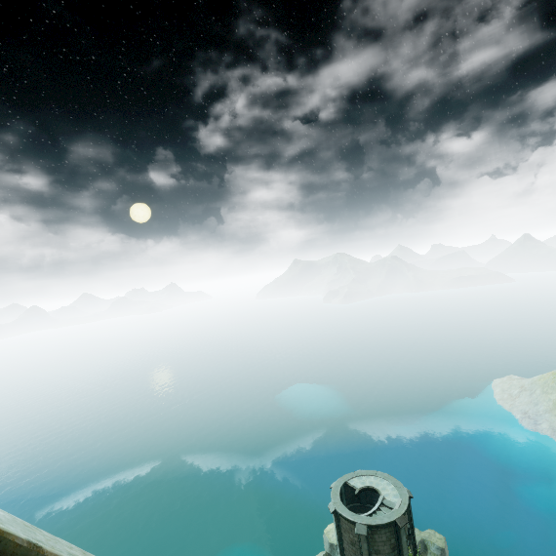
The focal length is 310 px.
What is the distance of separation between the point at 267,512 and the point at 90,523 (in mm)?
36167

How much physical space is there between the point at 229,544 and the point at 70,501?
45934 millimetres

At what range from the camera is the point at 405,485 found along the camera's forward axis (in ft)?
200

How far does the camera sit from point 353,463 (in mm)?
71699

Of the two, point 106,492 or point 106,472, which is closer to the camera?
point 106,492

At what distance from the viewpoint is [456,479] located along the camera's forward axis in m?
60.1

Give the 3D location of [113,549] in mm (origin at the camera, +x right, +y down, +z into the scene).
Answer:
(-31281, 51680, 61052)

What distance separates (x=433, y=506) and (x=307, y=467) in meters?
27.2

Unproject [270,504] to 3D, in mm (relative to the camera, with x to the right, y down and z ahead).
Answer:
(-1523, 46691, 65861)

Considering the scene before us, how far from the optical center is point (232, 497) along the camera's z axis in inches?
2671

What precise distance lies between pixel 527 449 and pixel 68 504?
94.8 metres

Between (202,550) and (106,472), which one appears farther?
(106,472)

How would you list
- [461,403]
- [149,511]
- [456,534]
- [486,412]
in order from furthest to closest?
[461,403] > [486,412] > [149,511] > [456,534]

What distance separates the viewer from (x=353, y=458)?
7370cm

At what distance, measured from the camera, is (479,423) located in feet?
226

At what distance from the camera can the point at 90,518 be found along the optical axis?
66.2m

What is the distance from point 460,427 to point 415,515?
2375 cm

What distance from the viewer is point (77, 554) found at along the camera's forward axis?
12.5ft

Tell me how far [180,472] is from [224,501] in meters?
16.4

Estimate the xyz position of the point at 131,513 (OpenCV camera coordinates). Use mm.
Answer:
(-30794, 49395, 67043)

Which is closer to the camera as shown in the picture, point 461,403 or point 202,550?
point 202,550

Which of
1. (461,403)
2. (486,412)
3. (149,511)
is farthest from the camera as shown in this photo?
(461,403)

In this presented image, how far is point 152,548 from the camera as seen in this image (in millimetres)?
56892
